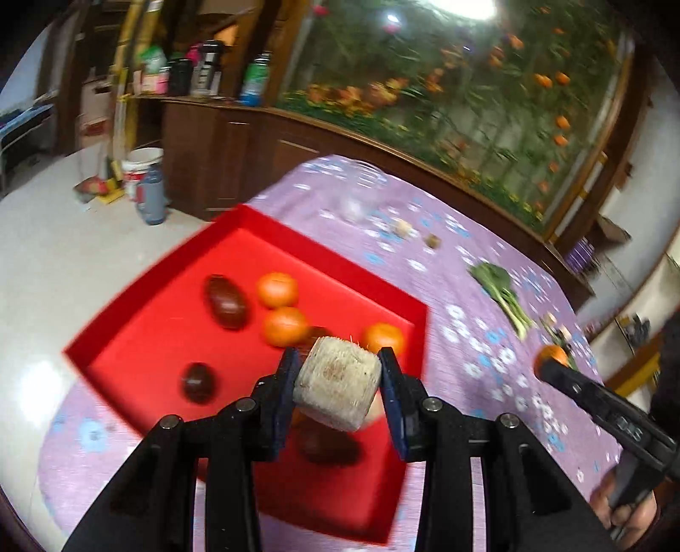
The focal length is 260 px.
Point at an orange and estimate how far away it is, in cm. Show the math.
Pixel: (277, 290)
Endpoints: (257, 293), (297, 286)
Size in pixels = sqrt((297 - 257)^2 + (293 - 286)^2) = 41 px
Physical size ≈ 3.5 cm
Depth = focal length * physical size / size in pixels = 260 * 3.5 / 41 = 22.2 cm
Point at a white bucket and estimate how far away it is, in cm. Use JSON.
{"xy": [135, 167], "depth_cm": 111.7}
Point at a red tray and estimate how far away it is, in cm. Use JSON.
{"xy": [133, 353], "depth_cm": 14.3}
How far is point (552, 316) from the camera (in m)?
0.444
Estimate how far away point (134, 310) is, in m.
0.159
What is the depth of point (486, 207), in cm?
121.5
